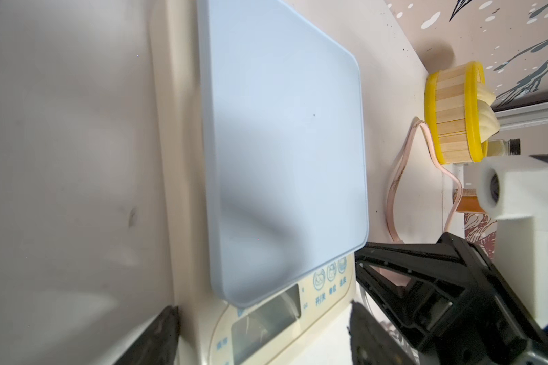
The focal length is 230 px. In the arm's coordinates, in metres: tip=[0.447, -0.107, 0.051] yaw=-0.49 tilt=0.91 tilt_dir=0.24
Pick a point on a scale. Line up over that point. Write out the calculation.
Scale: at (226, 362)
Spot straight below the gripper: (245, 307)
Offset right in the picture: about -0.009 m
Offset up in the picture: about -0.019 m
Picture right, in the arm's axes = (cos(yaw), sin(yaw)) = (cos(-0.49), sin(-0.49)) = (0.882, -0.471)
Picture up, in the arm's axes = (-sin(yaw), cos(yaw)) = (0.471, 0.882)
Move = offset right * picture right + offset up * picture up = -0.009 * (0.882, -0.471) + (-0.019) * (0.471, 0.882) = (-0.017, -0.013) m
New position = tip + move = (0.447, -0.107) + (-0.017, -0.013) = (0.430, -0.120) m
Distance to move = sqrt((-0.017)^2 + (-0.013)^2) = 0.021 m
Lined up before the move (within 0.02 m)? 0.021 >= 0.02, so no
